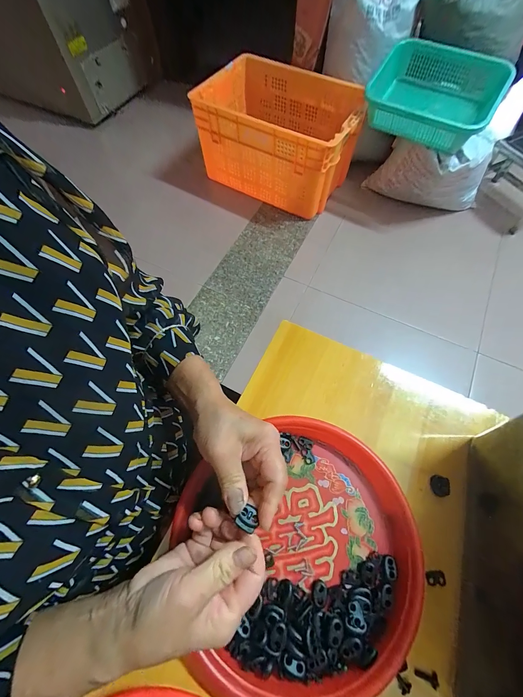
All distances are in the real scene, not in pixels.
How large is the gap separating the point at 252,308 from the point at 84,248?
0.836 meters

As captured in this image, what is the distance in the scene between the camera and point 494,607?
276 mm

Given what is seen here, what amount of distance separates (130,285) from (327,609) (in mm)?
367

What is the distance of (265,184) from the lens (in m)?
1.159

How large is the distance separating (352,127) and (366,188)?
347mm

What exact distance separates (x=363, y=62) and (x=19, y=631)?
5.126 feet

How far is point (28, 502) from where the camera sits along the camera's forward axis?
0.610 ft

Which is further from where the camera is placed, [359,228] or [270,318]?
[359,228]

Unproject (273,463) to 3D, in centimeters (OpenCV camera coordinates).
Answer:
(1.0, 9.9, 24.4)

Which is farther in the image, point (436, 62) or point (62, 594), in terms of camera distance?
point (436, 62)

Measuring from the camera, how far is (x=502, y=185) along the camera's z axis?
141.0 centimetres

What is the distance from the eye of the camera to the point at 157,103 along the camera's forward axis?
1477 mm

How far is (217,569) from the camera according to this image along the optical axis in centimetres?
21.3

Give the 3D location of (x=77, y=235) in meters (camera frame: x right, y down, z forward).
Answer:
(-0.132, -0.081, 0.205)

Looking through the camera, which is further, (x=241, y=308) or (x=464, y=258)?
(x=464, y=258)

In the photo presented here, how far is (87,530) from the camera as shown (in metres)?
0.203

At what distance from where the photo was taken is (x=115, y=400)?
0.215 meters

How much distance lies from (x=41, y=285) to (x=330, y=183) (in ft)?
4.006

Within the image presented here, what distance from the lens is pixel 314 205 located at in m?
1.159

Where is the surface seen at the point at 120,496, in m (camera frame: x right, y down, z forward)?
(-0.111, 0.116, 0.223)

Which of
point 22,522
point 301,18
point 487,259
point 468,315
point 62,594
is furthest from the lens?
point 468,315

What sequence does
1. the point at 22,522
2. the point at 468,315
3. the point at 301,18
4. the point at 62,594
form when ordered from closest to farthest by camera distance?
the point at 22,522
the point at 62,594
the point at 301,18
the point at 468,315

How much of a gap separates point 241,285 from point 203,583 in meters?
0.957
